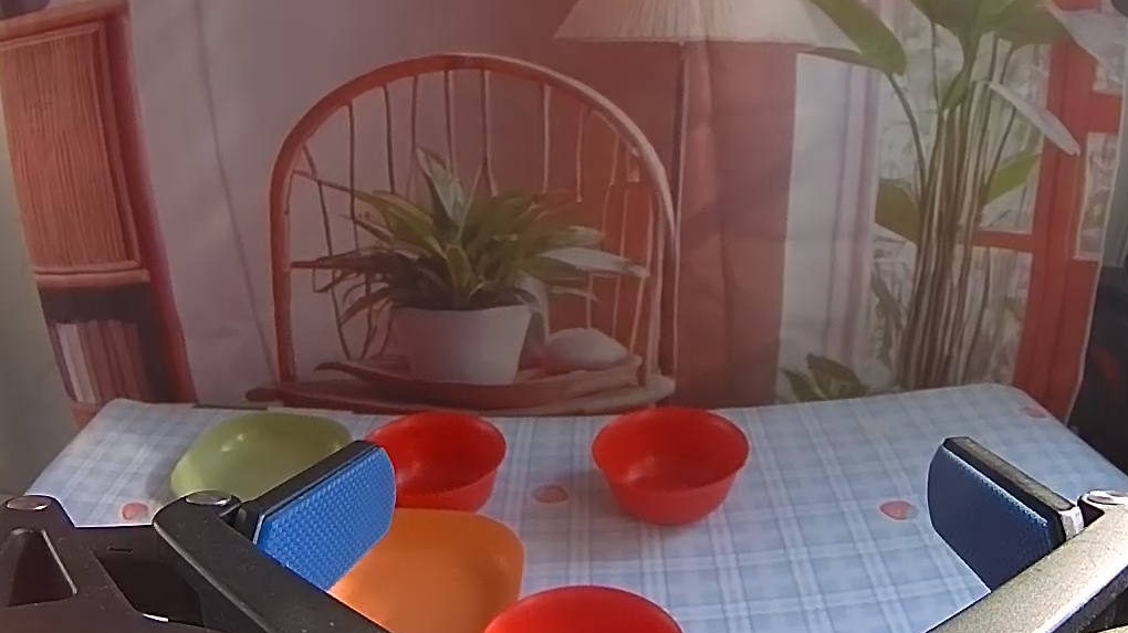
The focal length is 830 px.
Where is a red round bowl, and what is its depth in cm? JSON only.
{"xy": [671, 464], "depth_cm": 66.4}
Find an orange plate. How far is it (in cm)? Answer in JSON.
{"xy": [437, 573], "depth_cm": 54.5}
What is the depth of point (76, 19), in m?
0.68
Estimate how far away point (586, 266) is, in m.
0.84
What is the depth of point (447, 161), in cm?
78.5
